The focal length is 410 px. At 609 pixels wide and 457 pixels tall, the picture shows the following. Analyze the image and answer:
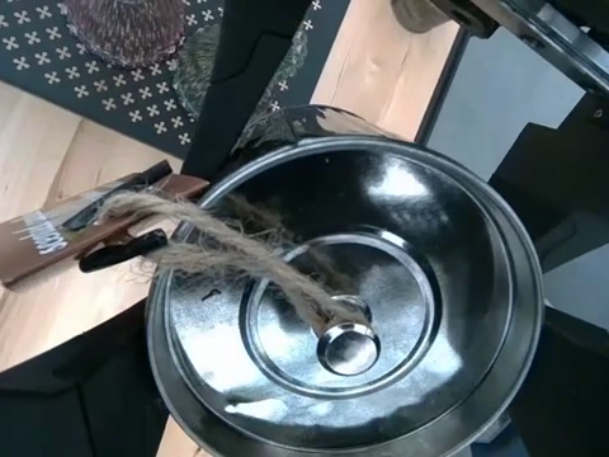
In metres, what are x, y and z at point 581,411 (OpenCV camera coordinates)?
(0.048, 0.032, 0.071)

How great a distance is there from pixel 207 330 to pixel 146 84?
0.709ft

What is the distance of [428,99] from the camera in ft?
1.694

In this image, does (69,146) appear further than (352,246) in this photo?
Yes

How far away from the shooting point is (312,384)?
0.305ft

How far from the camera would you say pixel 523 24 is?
9.5cm

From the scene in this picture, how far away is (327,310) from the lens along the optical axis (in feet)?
0.269

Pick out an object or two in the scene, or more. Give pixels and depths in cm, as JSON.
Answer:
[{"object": "brown tag", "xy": [50, 235], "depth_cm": 8.6}]

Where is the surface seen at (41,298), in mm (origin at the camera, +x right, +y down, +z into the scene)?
(-236, 63, 361)

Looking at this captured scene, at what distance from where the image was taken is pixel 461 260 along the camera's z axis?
0.290 feet

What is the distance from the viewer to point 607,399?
65 millimetres

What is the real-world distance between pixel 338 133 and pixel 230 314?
44mm

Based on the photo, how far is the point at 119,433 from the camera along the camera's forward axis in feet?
0.223

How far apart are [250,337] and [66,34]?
0.776 ft

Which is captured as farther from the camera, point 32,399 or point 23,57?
point 23,57

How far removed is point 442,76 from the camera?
52.3 cm

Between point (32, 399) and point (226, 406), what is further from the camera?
point (226, 406)

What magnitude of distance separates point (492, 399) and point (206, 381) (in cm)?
6.4
